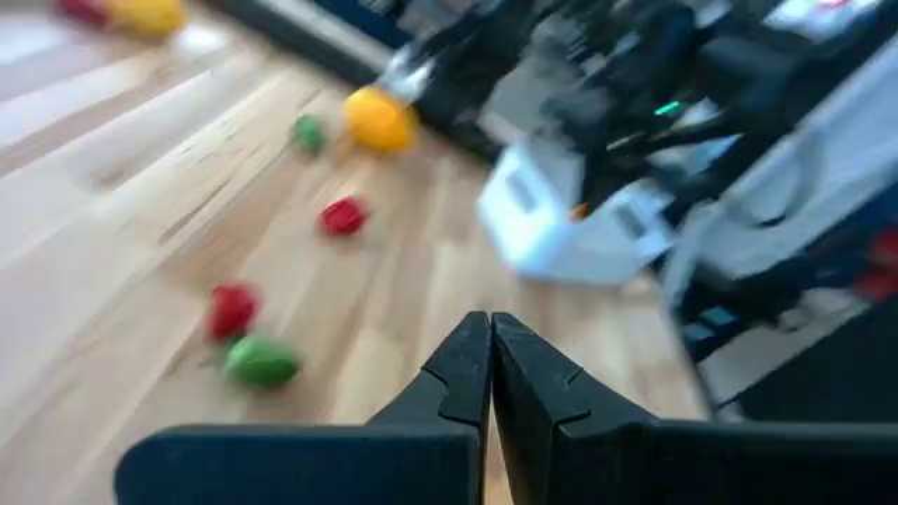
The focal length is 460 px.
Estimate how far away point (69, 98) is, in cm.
31.9
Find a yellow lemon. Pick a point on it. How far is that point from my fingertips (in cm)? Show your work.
Where the fingertips would meet: pixel (494, 336), depth: about 11.0 cm
Yellow lemon: pixel (382, 119), depth: about 45.8 cm
Ahead = object depth - fingertip depth = 45.8 - 11.0 = 34.8 cm
Right of the fingertips: about -8.0 cm
Down from the fingertips: about -15.7 cm
Distance = sqrt(ahead^2 + right^2 + down^2) = sqrt(34.8^2 + (-8.0)^2 + (-15.7)^2) = 39.0 cm
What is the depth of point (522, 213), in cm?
45.4
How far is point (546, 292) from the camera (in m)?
0.464
